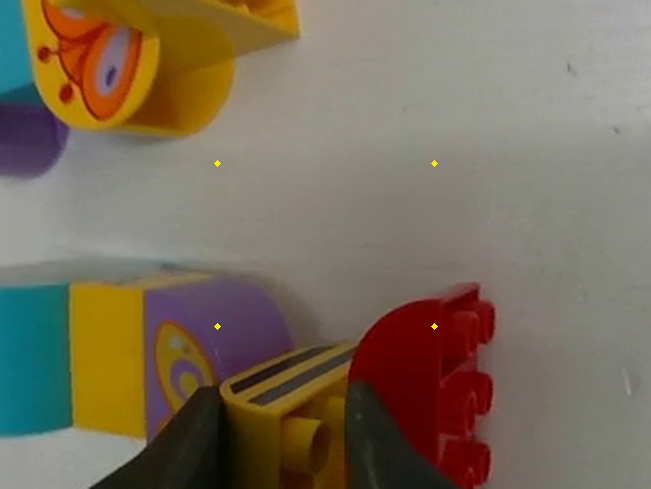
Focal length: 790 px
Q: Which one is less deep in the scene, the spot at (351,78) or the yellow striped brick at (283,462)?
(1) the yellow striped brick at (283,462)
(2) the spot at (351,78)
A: (1) the yellow striped brick at (283,462)
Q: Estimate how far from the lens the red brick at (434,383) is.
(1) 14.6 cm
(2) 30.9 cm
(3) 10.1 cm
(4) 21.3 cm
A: (1) 14.6 cm
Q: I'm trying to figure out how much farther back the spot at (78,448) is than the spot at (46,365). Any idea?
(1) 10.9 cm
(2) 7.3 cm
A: (2) 7.3 cm
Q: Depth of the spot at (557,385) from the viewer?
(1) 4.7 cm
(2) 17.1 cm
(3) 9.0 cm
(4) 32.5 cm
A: (2) 17.1 cm
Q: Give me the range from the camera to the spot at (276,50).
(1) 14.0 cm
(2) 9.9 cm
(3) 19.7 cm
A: (3) 19.7 cm
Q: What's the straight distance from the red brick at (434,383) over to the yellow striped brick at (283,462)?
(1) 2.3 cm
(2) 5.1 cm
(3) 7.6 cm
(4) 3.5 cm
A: (4) 3.5 cm
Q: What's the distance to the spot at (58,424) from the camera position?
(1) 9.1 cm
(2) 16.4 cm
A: (2) 16.4 cm
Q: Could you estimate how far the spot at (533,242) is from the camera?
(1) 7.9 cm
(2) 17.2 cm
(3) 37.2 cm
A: (2) 17.2 cm
